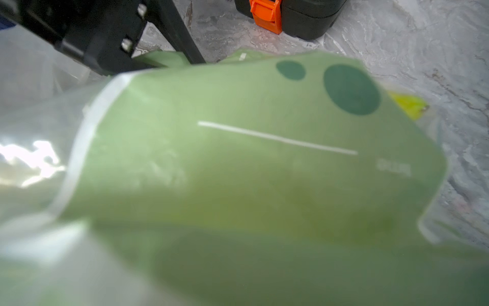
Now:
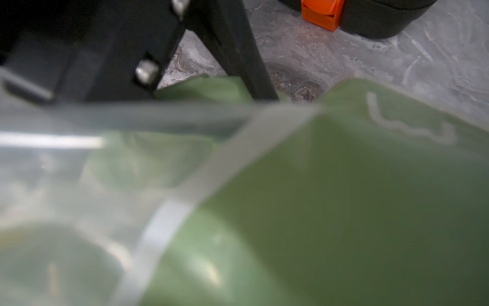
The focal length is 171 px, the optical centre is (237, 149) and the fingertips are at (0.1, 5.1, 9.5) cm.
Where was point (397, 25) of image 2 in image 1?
[317, 29]
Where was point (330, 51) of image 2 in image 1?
[276, 49]
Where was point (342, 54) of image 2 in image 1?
[285, 51]
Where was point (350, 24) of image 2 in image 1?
[289, 28]
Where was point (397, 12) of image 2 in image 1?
[313, 20]
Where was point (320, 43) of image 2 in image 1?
[269, 43]
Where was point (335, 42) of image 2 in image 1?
[280, 42]
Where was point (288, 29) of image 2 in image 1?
[245, 32]
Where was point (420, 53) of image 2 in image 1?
[338, 50]
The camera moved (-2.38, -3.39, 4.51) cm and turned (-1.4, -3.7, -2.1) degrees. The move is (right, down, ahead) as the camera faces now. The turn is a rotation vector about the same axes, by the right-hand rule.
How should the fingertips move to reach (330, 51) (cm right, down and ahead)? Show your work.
Same point in image 1: (276, 49)
Lens distortion: small
Without the rotation = (276, 49) rotated by (1.4, 3.7, 2.1) degrees = (292, 43)
Shift in x = 292 - 330 = -38 px
Pixels from centre = 292 - 237 = 55 px
Depth = (focal length · move right - pixels from centre · move ahead) / shift = (171 · (-2.38) - 55 · 4.51) / (-38) = (-406.98 - 248.05) / (-38) = -655.03 / (-38) = 17.2 cm
Right of the camera ≈ 9.4 cm
Down from the camera ≈ -9.2 cm
Offset = (right, down, depth) - fingertips = (9.4, -9.2, 17.2) - (0.1, 5.1, 9.5) = (9.3, -14.3, 7.7) cm
Is that point where the fingertips would close? no
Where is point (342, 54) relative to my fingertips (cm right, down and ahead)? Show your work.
Same point in image 1: (285, 51)
Lens distortion: small
Without the rotation = (285, 51) rotated by (1.4, 3.7, 2.1) degrees = (302, 45)
Shift in x = 302 - 342 = -40 px
Pixels from centre = 302 - 237 = 65 px
Depth = (focal length · move right - pixels from centre · move ahead) / shift = (171 · (-2.38) - 65 · 4.51) / (-40) = (-406.98 - 293.15) / (-40) = -700.13 / (-40) = 17.5 cm
Right of the camera ≈ 10.8 cm
Down from the camera ≈ -9.1 cm
Offset = (right, down, depth) - fingertips = (10.8, -9.1, 17.5) - (0.1, 5.1, 9.5) = (10.7, -14.2, 8.0) cm
Is that point where the fingertips would close? no
